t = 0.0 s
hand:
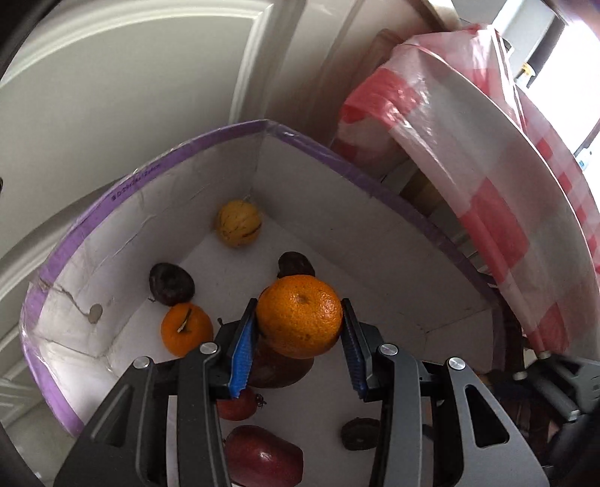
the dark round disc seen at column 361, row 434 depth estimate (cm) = 15
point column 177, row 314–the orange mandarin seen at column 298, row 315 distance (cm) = 11
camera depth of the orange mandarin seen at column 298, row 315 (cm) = 9
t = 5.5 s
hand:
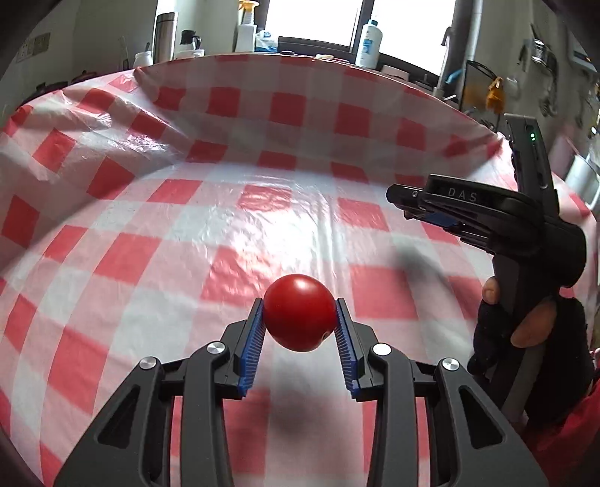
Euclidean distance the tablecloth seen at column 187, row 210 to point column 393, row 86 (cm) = 38
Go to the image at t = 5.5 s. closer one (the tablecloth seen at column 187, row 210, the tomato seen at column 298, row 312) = tomato
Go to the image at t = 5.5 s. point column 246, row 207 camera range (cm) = 24
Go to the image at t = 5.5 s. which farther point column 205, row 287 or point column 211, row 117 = point column 211, row 117
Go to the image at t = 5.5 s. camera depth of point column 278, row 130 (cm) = 35
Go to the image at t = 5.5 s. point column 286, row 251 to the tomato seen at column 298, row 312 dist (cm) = 11
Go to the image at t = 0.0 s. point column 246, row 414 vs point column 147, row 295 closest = point column 246, row 414
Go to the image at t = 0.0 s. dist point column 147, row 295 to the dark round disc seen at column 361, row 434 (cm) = 23
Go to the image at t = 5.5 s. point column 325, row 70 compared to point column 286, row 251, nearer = point column 286, row 251
